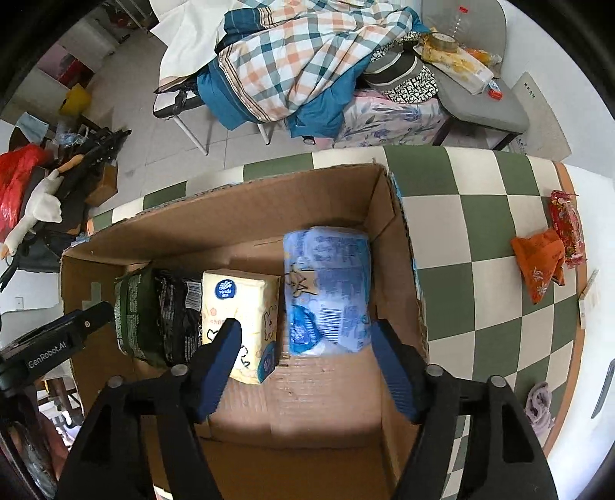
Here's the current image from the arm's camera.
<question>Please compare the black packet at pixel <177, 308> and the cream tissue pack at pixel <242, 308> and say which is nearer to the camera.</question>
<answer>the cream tissue pack</answer>
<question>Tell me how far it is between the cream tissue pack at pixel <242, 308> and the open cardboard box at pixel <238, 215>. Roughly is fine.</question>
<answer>3 inches</answer>
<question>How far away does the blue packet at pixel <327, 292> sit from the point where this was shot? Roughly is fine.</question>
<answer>7 inches</answer>
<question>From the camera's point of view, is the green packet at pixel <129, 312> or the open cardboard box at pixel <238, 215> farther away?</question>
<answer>the green packet</answer>
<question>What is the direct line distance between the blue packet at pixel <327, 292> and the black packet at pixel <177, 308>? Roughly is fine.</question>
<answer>6 inches</answer>
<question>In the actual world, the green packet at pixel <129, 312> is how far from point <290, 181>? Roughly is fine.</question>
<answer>9 inches</answer>
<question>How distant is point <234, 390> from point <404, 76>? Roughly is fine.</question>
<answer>33 inches</answer>
